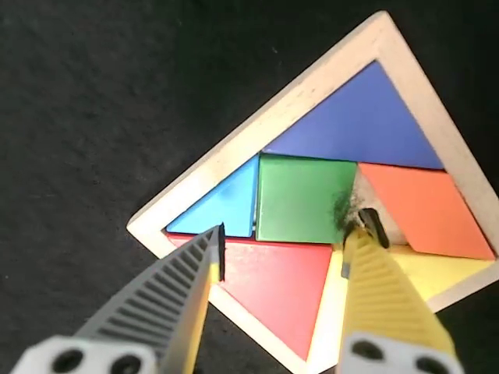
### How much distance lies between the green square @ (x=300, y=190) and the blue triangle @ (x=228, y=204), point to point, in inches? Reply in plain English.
Straight-line distance, the green square @ (x=300, y=190) to the blue triangle @ (x=228, y=204): 1.1 in.

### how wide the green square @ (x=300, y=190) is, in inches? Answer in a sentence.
The width across the green square @ (x=300, y=190) works out to 1.2 in.

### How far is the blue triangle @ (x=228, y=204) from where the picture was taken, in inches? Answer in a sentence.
In this image, the depth of the blue triangle @ (x=228, y=204) is roughly 5.2 in.

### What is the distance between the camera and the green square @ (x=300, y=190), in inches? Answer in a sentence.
From where the picture was taken, the green square @ (x=300, y=190) is about 5.1 in away.

